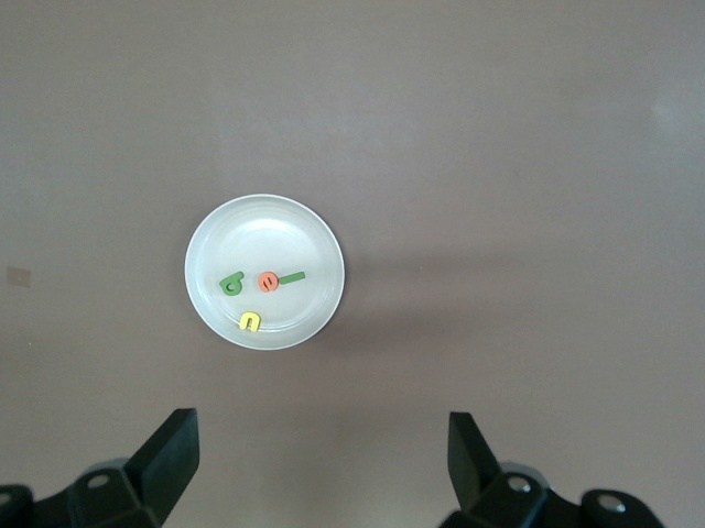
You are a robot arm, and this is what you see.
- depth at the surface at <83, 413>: 588 millimetres
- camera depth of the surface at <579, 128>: 528 millimetres
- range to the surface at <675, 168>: 538 millimetres
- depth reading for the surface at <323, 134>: 526 millimetres
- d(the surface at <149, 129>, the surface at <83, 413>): 400 millimetres
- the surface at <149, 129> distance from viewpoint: 523 millimetres
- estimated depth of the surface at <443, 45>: 510 millimetres
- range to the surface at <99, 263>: 552 millimetres
